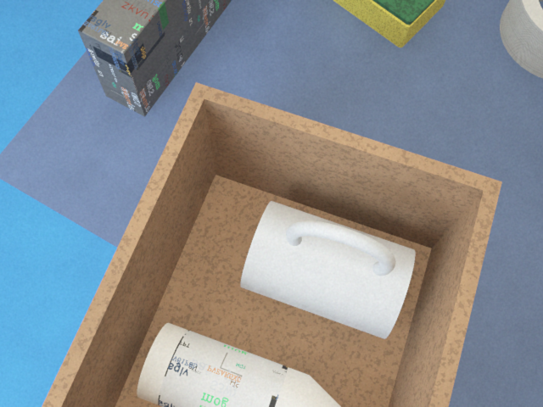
Q: From where this photo was taken, how far away is the mug at (328,269)?
A: 0.402 metres
B: 0.235 metres
A: A: 0.402 metres
Q: Depth of the spot at pixel (226,182) from the viewer?
A: 0.224 metres
B: 0.332 metres
C: 0.493 metres
A: C: 0.493 metres
Q: camera to the spot at pixel (484,264) distance pls
A: 0.332 metres
B: 0.476 metres
A: B: 0.476 metres
Q: what depth is the spot at pixel (66,214) at
A: 0.483 metres
B: 0.934 metres
C: 1.805 metres
A: A: 0.483 metres
Q: Estimate depth: the spot at pixel (305,283).
A: 0.406 metres
B: 0.889 metres
C: 0.084 metres
D: 0.185 metres
A: A: 0.406 metres
